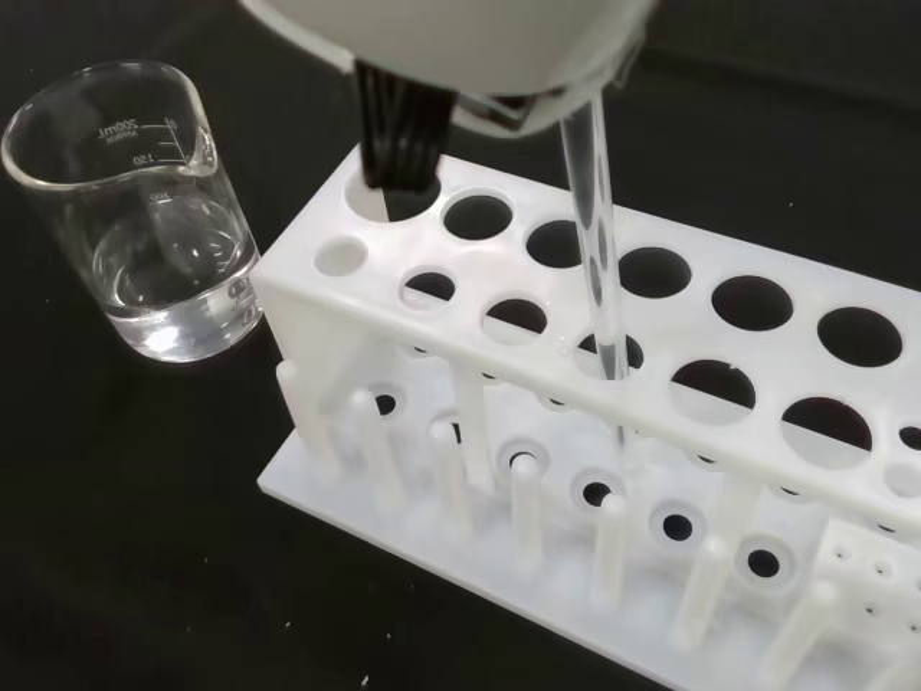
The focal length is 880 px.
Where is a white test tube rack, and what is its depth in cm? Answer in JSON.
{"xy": [730, 392], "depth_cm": 33.2}
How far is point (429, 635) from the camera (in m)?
0.287
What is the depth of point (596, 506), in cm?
30.6
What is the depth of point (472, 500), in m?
0.308
